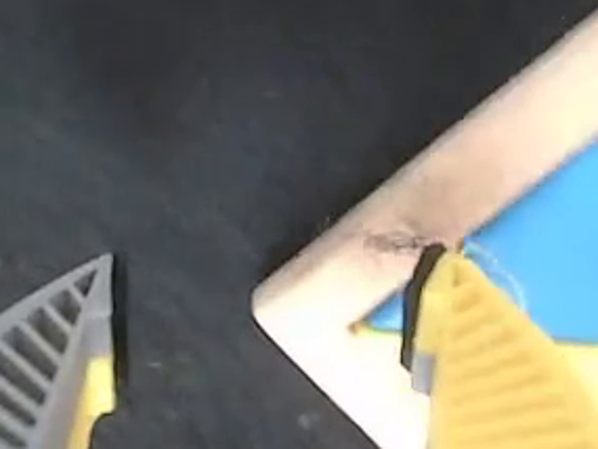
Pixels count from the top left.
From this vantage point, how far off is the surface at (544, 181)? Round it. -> 0.14 metres.
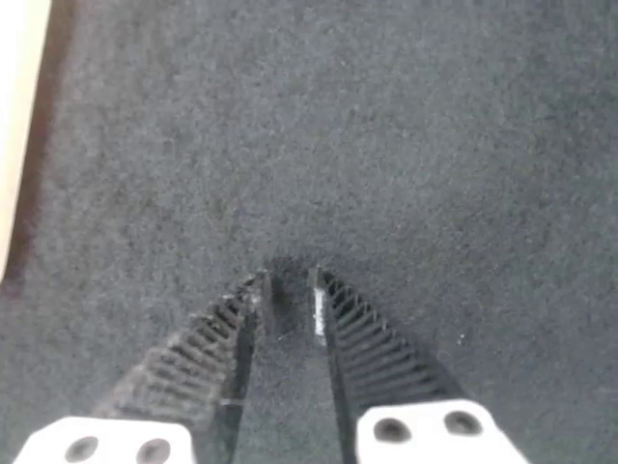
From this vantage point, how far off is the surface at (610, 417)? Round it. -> 0.14 metres.
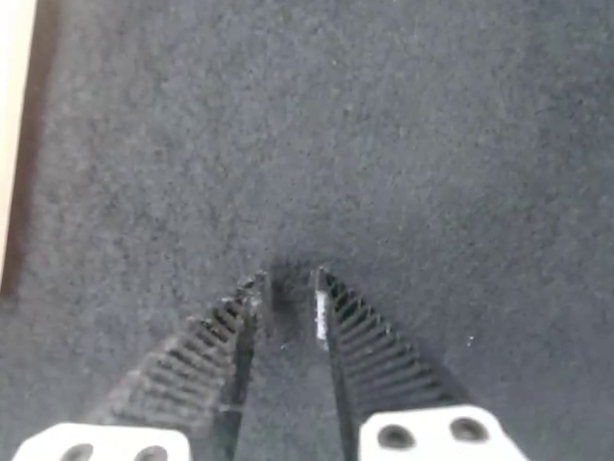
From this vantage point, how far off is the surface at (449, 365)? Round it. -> 0.14 metres.
